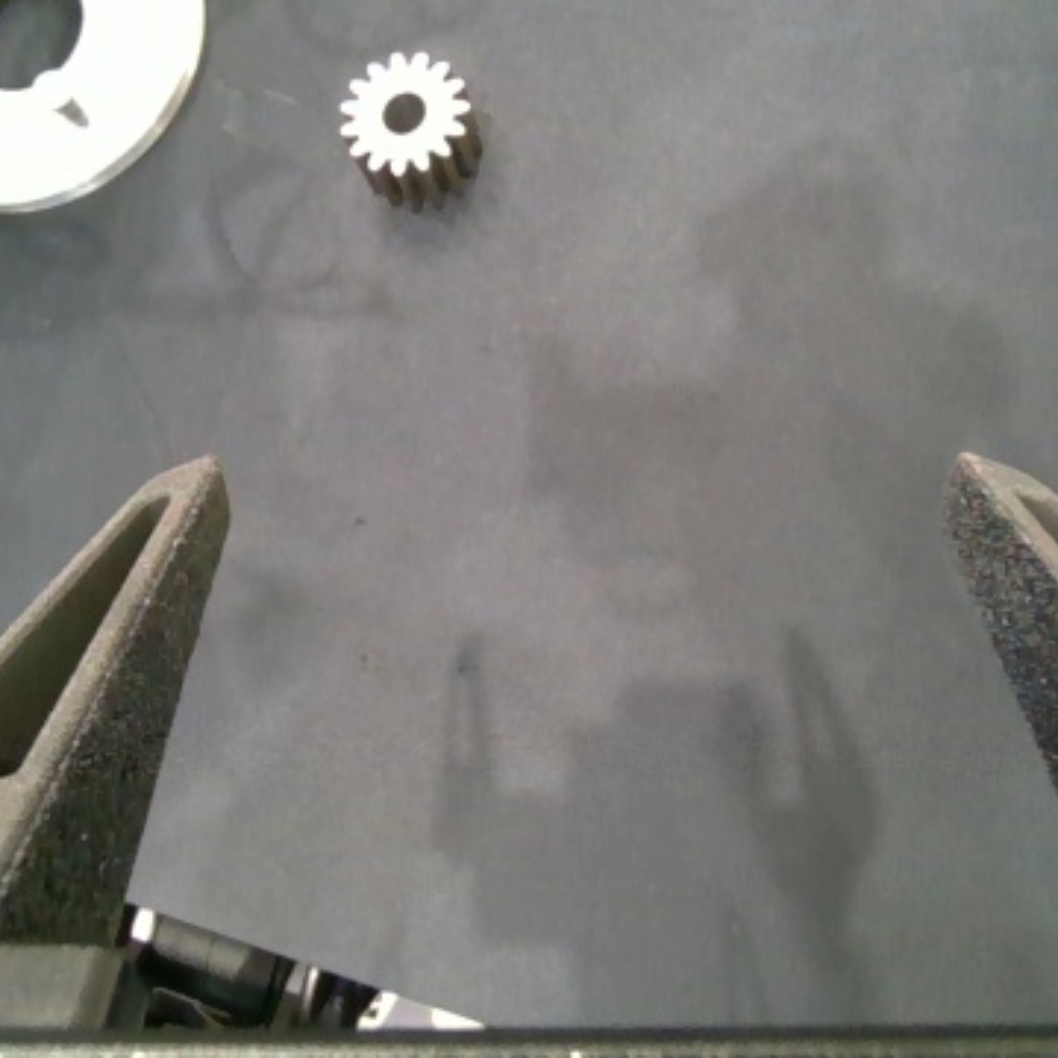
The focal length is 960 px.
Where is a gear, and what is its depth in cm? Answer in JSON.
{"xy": [409, 130], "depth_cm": 31.3}
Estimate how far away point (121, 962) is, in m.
0.065
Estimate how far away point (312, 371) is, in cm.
32.4
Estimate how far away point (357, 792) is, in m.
0.304
